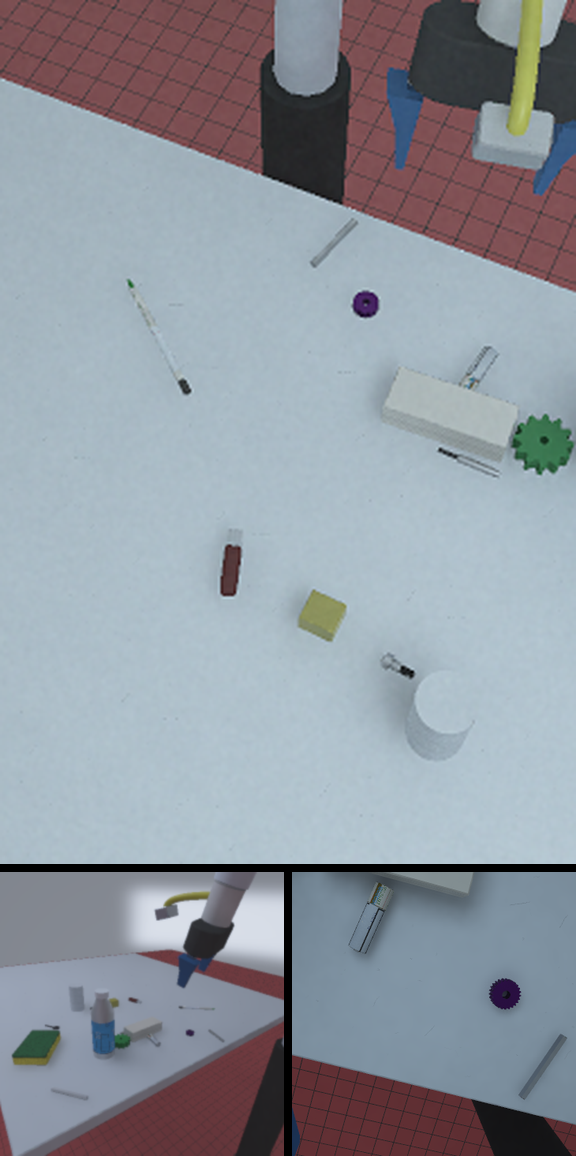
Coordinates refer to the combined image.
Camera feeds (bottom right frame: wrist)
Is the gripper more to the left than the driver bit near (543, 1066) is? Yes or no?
yes
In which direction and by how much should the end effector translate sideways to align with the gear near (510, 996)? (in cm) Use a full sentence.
Centering the tool tip on the gear near (510, 996) calls for a sideways translation of 5.0 cm right.
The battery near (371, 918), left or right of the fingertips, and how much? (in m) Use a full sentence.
With respect to the gripper tips, the lateral displacement of the battery near (371, 918) is 0.054 m left.
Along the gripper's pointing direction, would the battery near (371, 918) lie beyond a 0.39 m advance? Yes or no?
no
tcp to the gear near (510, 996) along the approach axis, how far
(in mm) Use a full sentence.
The forward offset of the gear near (510, 996) from the gripper's fingertips along the tool axis is 177 mm.
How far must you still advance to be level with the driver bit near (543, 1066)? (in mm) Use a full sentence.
To be level with the driver bit near (543, 1066), the gripper must still advance 166 mm.
